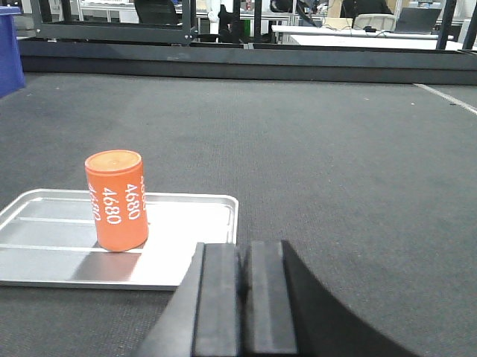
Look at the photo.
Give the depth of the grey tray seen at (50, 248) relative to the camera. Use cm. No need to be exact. 34 centimeters
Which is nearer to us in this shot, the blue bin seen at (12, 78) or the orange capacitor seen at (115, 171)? the orange capacitor
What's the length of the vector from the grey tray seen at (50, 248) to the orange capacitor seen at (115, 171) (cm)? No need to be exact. 10 centimeters
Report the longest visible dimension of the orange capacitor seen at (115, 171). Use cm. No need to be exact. 9 centimeters
